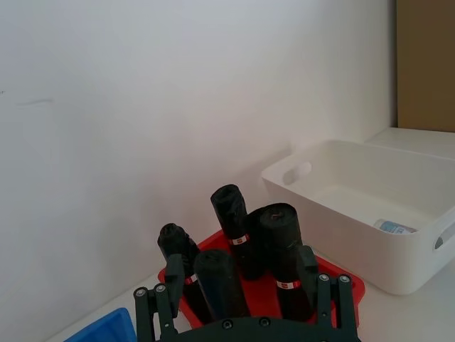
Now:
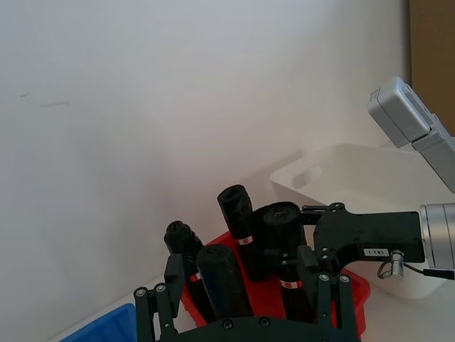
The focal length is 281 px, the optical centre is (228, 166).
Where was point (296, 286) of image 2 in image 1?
[292, 286]
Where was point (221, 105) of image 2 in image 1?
[211, 102]
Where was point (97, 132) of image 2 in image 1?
[83, 132]
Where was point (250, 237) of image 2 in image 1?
[244, 237]
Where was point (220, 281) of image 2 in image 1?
[218, 286]
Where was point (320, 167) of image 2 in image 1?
[310, 164]
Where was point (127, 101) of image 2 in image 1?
[115, 99]
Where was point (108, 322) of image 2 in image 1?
[101, 328]
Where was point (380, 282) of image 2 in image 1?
[371, 278]
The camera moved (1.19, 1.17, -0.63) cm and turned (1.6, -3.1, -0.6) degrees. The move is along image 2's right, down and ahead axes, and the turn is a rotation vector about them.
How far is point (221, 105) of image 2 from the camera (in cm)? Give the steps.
Match in image 1: (211, 102)
Lens distortion: small
Corrected for the turn = (211, 102) rotated by (-1.6, 3.1, 0.6) degrees = (227, 110)
Disparity in x = 227 − 221 = 6 px, too small to triangulate
Depth ≈ 54.4 cm
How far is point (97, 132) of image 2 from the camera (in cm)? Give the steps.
Match in image 1: (83, 132)
Lens distortion: small
Corrected for the turn = (83, 132) rotated by (-1.6, 3.1, 0.6) degrees = (102, 139)
Disparity in y = 139 − 132 = 7 px, too small to triangulate
Depth ≈ 44.9 cm
